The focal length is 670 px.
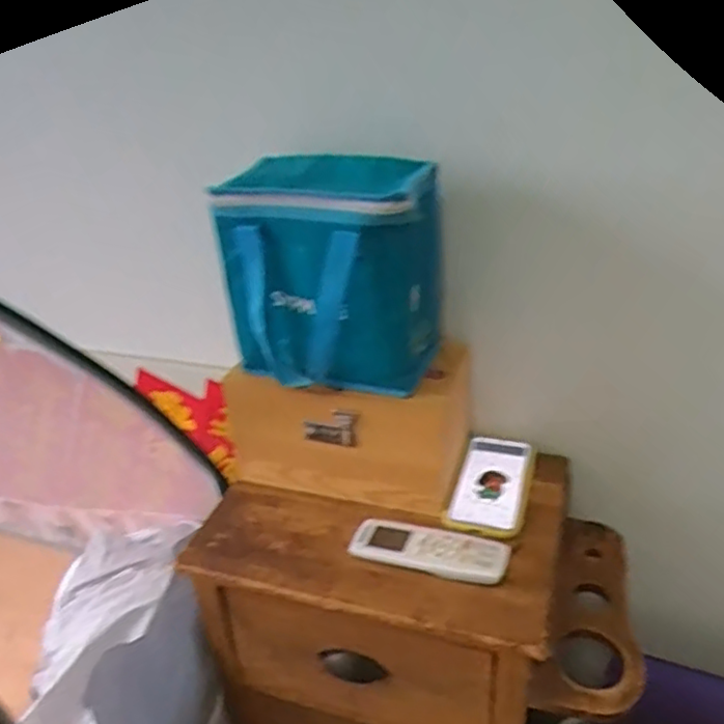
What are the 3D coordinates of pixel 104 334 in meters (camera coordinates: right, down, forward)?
(-0.320, -0.034, 0.832)

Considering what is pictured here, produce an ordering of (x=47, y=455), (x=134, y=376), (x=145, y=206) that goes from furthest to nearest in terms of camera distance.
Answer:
1. (x=47, y=455)
2. (x=134, y=376)
3. (x=145, y=206)

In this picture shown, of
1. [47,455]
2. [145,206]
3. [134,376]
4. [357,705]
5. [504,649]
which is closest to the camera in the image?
[145,206]

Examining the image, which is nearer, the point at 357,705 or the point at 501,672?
the point at 501,672

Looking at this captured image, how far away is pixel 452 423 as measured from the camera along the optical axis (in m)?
0.778

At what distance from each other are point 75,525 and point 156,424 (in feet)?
1.048

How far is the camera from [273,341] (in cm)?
73.1

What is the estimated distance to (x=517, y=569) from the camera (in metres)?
0.684

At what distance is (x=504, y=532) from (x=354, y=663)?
8.69 inches

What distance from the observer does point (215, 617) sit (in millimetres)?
795

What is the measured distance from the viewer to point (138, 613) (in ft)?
3.020

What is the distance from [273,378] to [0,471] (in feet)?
2.704

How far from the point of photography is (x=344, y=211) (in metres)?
0.623

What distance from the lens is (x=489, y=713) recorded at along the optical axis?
70.2cm

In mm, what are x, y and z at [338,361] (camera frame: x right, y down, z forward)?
(-24, -1, 701)

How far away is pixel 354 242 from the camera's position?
62.7 cm

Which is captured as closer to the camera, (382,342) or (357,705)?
(382,342)

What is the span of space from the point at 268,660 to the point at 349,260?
49.1 centimetres

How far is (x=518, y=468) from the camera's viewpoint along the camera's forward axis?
818 mm

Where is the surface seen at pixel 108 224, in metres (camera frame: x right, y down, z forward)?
(-0.208, -0.113, 0.550)

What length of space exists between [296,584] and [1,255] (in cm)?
41.3

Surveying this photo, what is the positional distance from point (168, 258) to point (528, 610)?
51.6 cm

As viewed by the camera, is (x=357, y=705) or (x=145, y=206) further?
(x=357, y=705)
